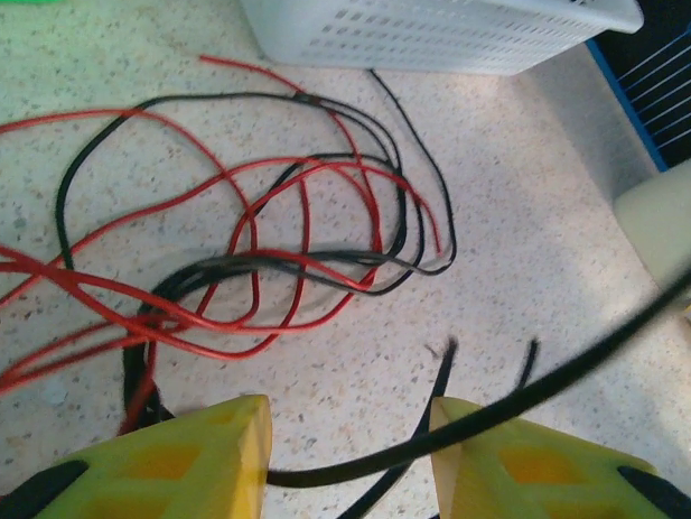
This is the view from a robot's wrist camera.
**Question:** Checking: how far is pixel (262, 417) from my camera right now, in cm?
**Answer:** approximately 8.6 centimeters

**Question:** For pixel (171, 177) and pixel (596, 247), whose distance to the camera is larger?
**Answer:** pixel (596, 247)

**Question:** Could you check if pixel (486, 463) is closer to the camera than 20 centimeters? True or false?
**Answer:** true

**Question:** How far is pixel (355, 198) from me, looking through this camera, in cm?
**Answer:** approximately 27.2 centimeters

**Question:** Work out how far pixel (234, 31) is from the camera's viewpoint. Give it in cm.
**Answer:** approximately 27.3 centimeters

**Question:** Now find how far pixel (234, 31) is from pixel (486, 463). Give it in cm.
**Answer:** approximately 28.6 centimeters

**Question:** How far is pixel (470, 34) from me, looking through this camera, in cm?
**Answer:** approximately 29.2 centimeters

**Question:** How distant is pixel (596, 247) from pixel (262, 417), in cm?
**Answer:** approximately 39.4 centimeters

